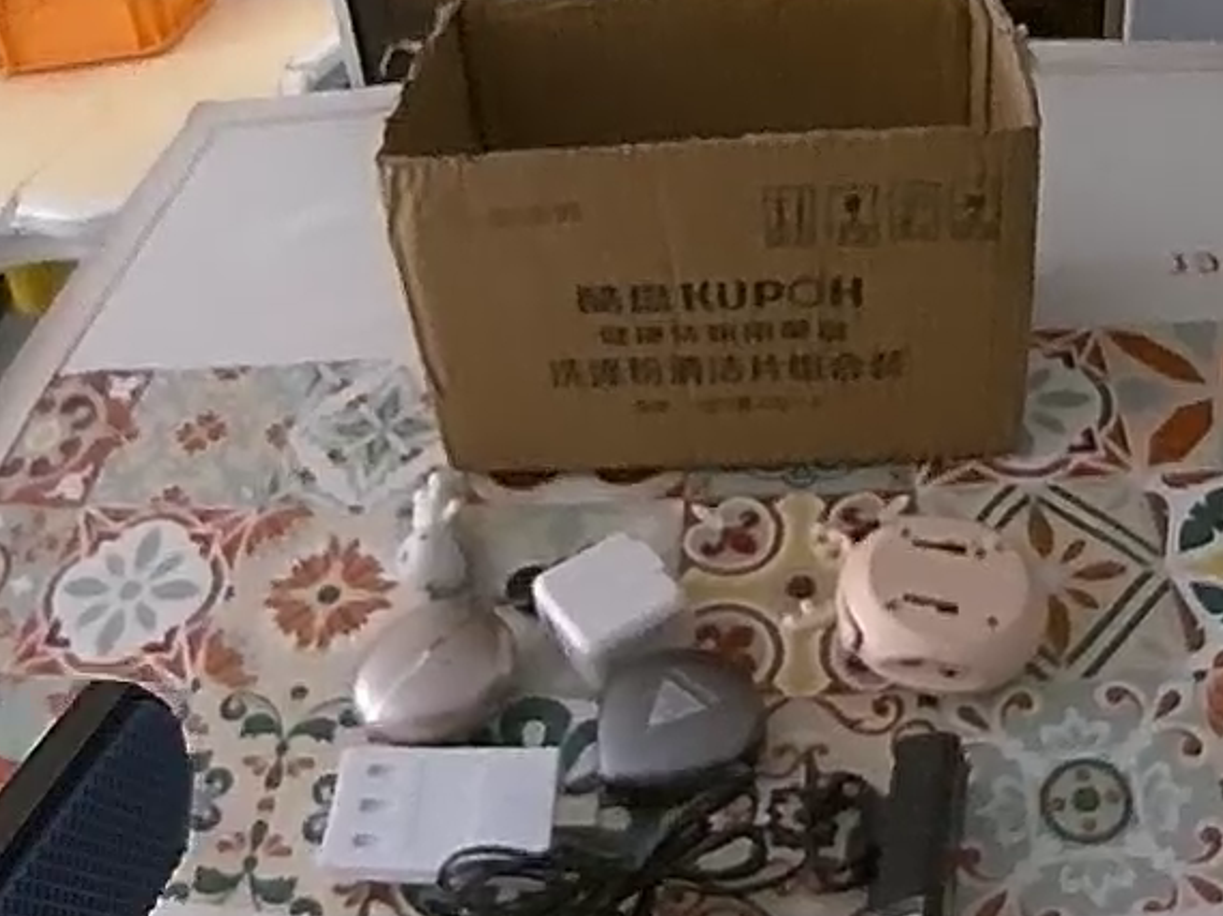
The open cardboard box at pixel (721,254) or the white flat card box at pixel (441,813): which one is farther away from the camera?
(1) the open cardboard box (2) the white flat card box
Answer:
1
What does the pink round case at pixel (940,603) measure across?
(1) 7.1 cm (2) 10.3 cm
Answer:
1
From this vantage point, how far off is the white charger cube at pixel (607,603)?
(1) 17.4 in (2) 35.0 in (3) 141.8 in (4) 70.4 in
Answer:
1
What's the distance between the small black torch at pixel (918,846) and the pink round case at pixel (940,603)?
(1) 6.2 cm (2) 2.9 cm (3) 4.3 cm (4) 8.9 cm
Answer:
4
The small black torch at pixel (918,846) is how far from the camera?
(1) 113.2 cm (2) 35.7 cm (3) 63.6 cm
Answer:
2
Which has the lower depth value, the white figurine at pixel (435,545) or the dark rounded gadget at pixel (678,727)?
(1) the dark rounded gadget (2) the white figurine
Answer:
1
